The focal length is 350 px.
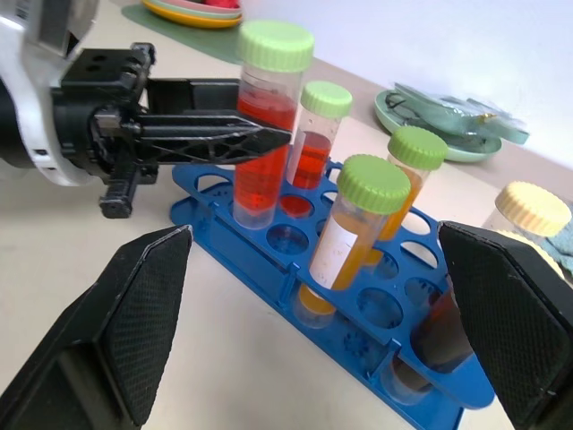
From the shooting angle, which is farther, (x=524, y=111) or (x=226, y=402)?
(x=524, y=111)

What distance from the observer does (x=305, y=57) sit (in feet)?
0.520

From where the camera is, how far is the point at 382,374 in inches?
8.28

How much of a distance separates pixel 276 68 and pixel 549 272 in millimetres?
128

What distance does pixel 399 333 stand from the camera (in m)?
0.189

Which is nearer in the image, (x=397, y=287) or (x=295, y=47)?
(x=295, y=47)

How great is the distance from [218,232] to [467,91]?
0.536 metres

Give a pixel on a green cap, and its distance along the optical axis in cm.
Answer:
[374,184], 16.0 cm

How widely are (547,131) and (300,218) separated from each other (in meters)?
0.519

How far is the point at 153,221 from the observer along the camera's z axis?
0.276 metres

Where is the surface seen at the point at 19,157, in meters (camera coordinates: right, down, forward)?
(-0.123, -0.027, 0.164)

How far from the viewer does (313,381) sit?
0.690ft

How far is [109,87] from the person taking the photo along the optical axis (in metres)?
0.152

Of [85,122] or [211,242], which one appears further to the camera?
[211,242]

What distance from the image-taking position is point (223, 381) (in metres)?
0.198

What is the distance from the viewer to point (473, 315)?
3.23 inches

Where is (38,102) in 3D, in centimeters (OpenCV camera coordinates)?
(-10.0, -4.6, 14.4)

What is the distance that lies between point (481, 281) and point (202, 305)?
187mm
